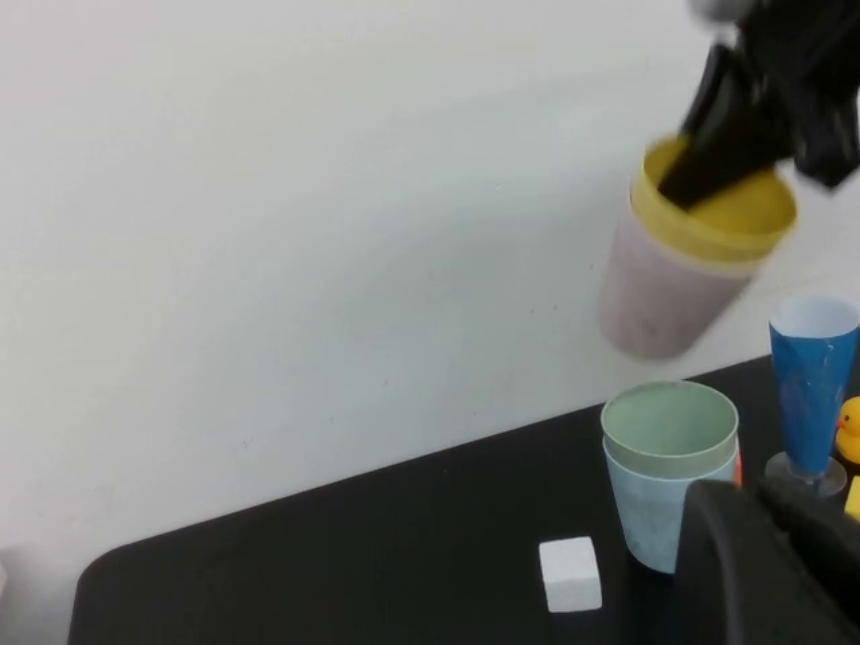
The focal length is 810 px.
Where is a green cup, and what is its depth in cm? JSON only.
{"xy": [671, 427], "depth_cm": 53.9}
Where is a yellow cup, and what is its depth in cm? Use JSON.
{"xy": [726, 214], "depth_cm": 37.5}
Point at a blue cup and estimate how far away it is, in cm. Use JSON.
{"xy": [648, 516], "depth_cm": 49.9}
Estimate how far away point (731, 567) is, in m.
0.089
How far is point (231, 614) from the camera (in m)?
0.563
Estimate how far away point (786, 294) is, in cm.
73.1
